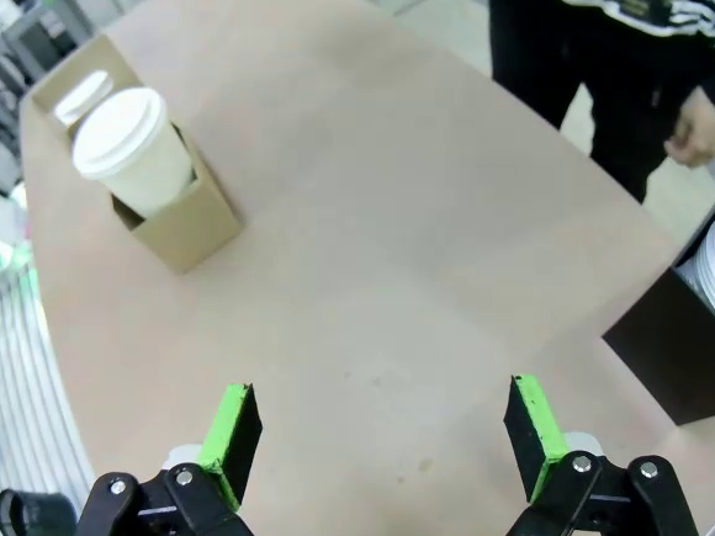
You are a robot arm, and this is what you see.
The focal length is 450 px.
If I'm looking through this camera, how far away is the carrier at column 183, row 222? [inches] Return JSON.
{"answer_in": 15.6}

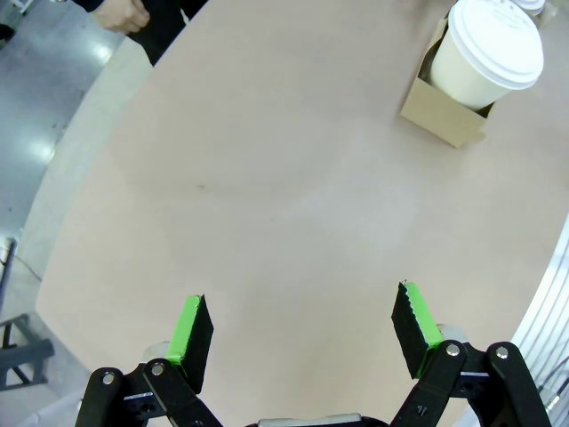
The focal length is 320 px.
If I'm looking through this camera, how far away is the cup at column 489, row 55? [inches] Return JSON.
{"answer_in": 7.2}

